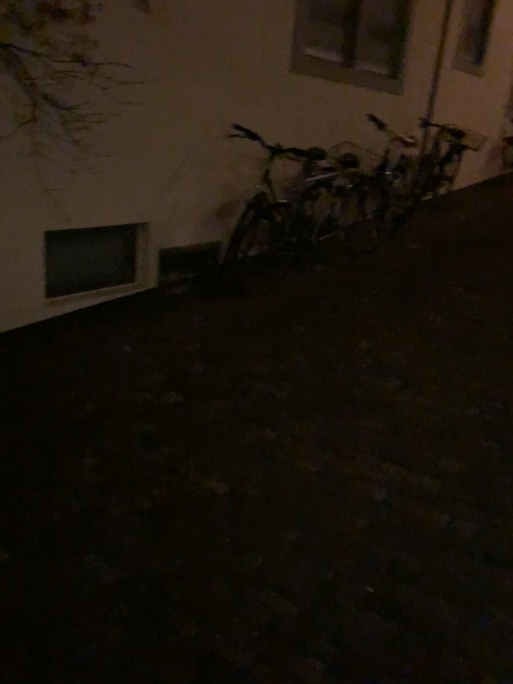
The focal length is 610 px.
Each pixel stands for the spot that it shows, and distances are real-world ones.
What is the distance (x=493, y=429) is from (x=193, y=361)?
1551 millimetres

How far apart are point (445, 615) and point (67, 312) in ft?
8.89

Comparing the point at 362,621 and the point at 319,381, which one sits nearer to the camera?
the point at 362,621

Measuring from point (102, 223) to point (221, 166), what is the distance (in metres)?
1.12

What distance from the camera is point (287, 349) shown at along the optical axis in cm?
348

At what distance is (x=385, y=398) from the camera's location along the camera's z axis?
2.95m

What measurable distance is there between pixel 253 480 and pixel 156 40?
8.38 feet

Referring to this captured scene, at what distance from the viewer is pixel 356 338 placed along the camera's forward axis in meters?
3.66

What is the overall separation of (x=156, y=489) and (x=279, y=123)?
3.24m

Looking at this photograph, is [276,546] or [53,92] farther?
[53,92]

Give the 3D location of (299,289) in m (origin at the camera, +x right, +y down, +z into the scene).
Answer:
(0.32, -0.39, 4.50)

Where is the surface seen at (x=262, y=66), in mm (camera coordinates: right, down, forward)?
(40, -1983, 4356)

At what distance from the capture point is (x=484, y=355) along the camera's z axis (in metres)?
3.46

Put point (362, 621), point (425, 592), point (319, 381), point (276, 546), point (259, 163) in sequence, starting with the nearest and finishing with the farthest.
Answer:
point (362, 621)
point (425, 592)
point (276, 546)
point (319, 381)
point (259, 163)

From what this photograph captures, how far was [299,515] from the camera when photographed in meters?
2.14

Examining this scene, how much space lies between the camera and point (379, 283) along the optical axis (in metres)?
4.68

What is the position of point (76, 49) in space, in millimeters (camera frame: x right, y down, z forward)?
(-856, -1389, 2874)

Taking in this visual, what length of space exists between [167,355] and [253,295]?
1.16 meters

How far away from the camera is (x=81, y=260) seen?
364 centimetres

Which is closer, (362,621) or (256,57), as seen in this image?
(362,621)

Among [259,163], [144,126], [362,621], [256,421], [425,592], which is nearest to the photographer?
[362,621]

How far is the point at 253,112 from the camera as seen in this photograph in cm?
436

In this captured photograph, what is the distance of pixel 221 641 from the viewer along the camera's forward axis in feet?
5.39
